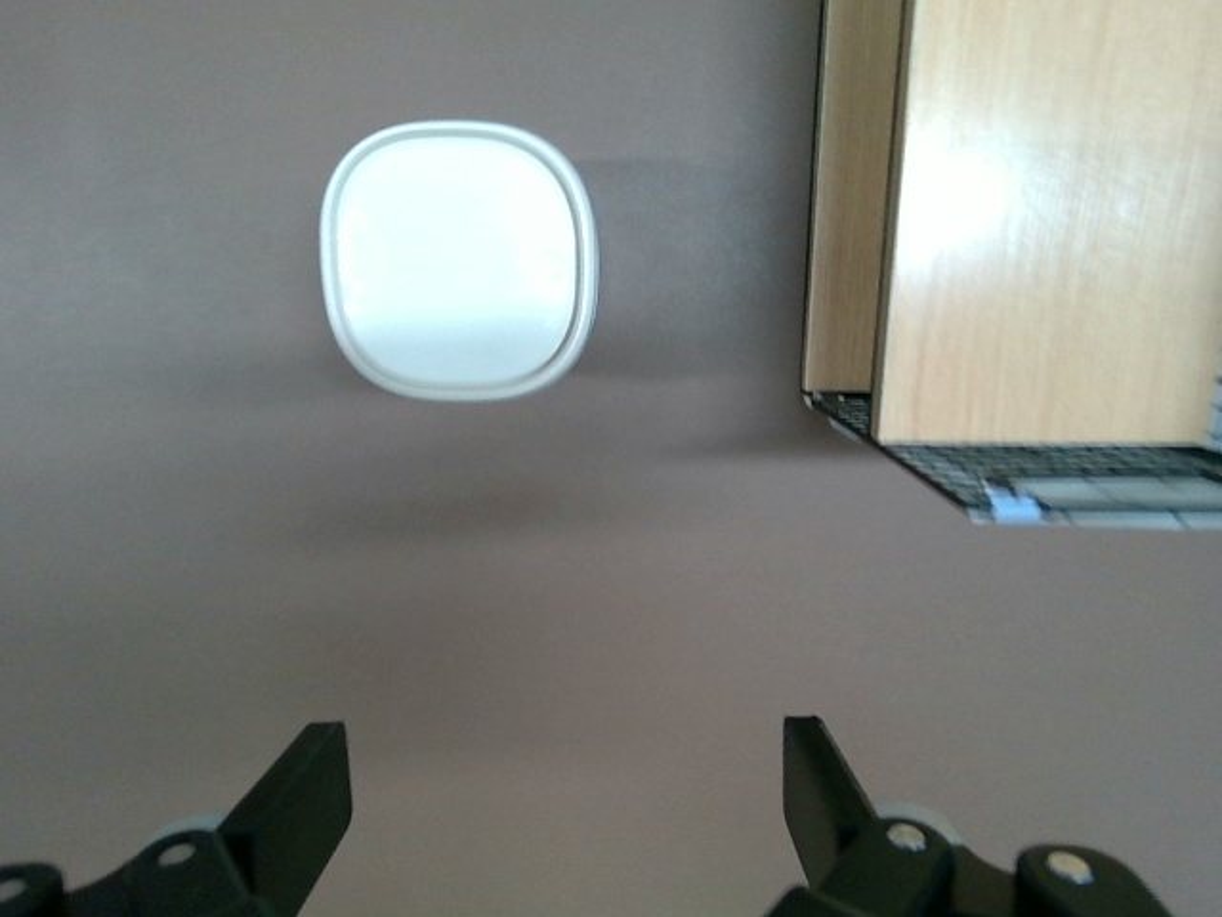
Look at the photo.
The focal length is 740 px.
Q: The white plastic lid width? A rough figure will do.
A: About 0.13 meters
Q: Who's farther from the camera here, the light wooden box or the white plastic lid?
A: The white plastic lid
